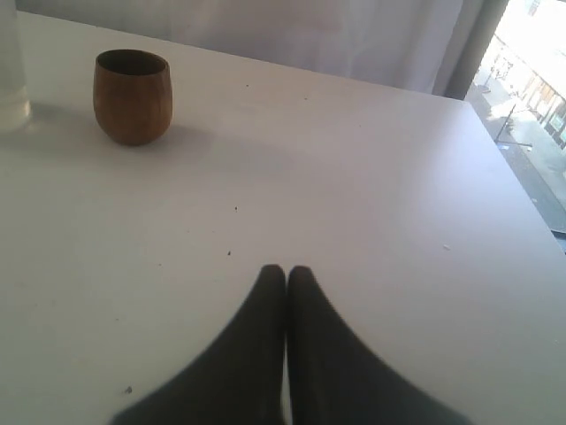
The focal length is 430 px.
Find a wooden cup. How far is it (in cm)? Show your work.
Pixel: (133, 96)
Edge pixels: (132, 50), (132, 146)
Size in the image = 146 - 50 = 96 px
Real size ≈ 9.7 cm
Distance = focal length · real size / size in the image = 430 · 9.7 / 96 = 43.4 cm
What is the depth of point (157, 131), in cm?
44.5
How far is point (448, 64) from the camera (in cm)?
76.7
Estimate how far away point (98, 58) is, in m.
0.413
